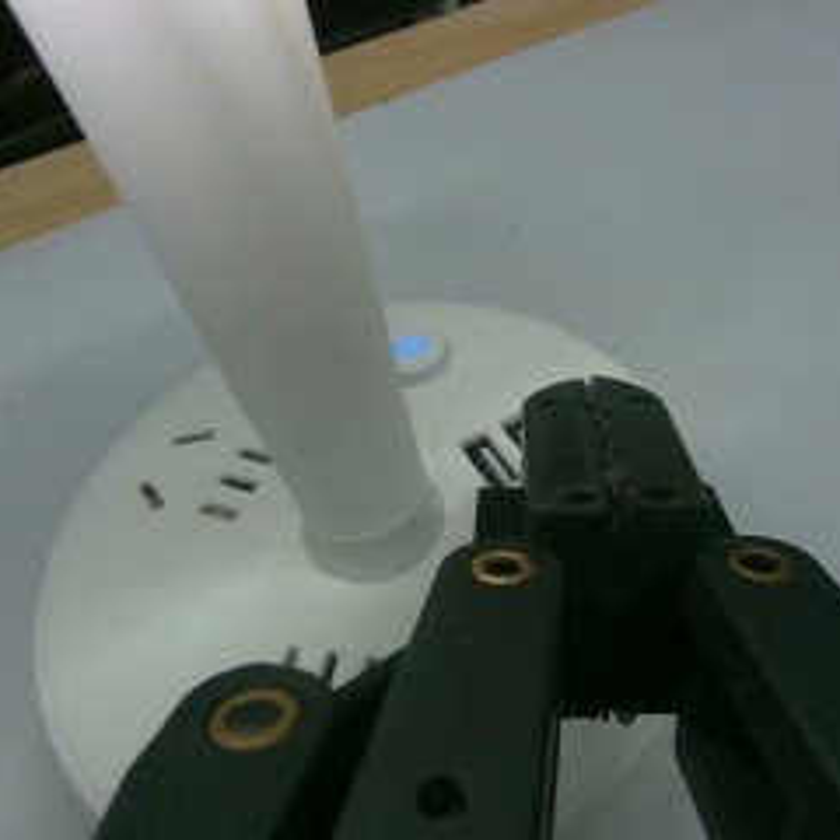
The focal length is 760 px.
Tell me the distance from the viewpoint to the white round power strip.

Its depth is about 12.7 cm.

